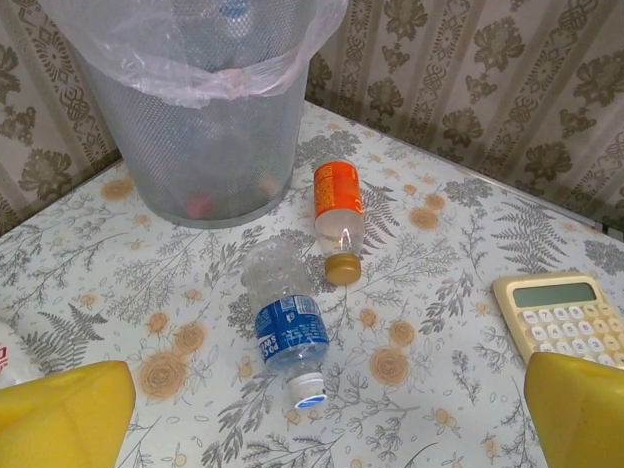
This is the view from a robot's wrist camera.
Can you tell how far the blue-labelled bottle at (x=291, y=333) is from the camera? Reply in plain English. The blue-labelled bottle at (x=291, y=333) sits 33.6cm from the camera.
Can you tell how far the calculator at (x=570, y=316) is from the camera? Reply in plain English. The calculator at (x=570, y=316) sits 41.6cm from the camera.
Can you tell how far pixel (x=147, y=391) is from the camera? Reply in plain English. Pixel (x=147, y=391) sits 35.8cm from the camera.
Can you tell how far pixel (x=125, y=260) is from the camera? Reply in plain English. Pixel (x=125, y=260) sits 44.7cm from the camera.
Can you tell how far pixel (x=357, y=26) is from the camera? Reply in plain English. Pixel (x=357, y=26) sits 62.0cm from the camera.
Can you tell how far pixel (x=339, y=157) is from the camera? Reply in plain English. Pixel (x=339, y=157) sits 59.5cm from the camera.
